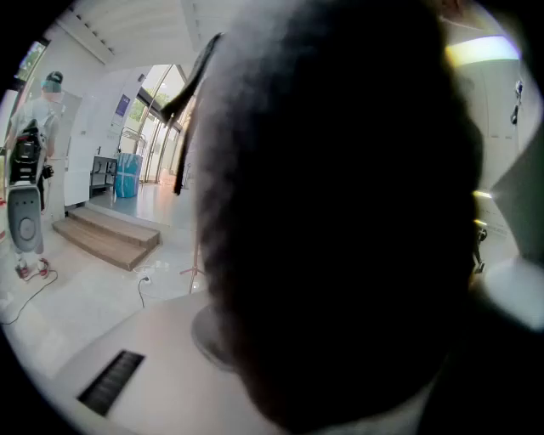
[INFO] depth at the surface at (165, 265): 112 centimeters
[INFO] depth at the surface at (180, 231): 151 centimeters
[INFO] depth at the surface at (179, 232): 151 centimeters
